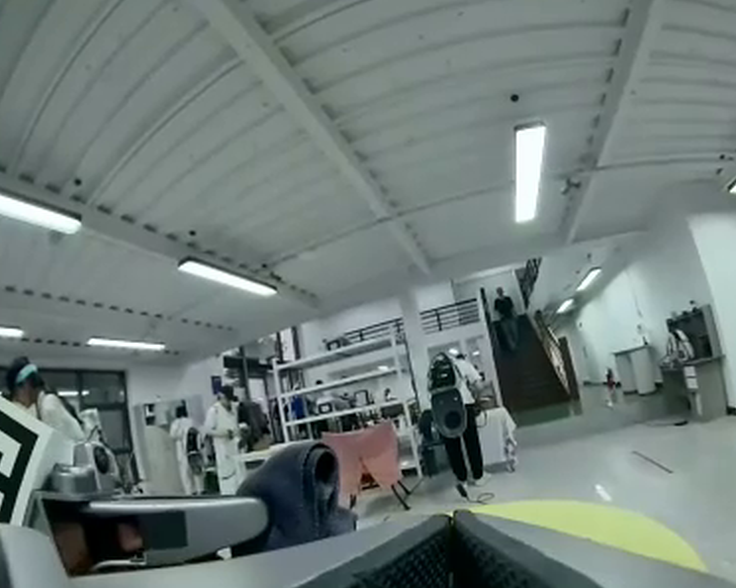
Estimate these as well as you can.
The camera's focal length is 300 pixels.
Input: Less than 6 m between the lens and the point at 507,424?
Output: Yes.
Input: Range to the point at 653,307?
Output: 3.08 m.
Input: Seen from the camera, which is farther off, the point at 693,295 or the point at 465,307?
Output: The point at 465,307.
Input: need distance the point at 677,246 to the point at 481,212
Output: 2.53 m.
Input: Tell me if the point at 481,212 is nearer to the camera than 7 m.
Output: Yes.
